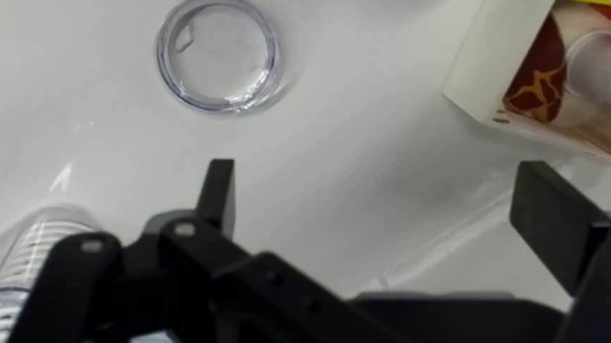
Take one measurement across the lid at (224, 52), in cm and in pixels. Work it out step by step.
Actual size ~ 7.8 cm
Edges: (156, 52), (279, 52)
Size in the image = 279 - 156 = 123 px
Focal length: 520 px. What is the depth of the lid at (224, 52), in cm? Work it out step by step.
Distance = focal length * actual size / size in the image = 520 * 7.8 / 123 = 33.0 cm
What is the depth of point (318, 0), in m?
0.330
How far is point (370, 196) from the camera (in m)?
0.391
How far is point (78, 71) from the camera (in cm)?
32.8
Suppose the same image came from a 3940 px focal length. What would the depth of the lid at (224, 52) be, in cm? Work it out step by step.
Distance = focal length * actual size / size in the image = 3940 * 7.8 / 123 = 249.9 cm
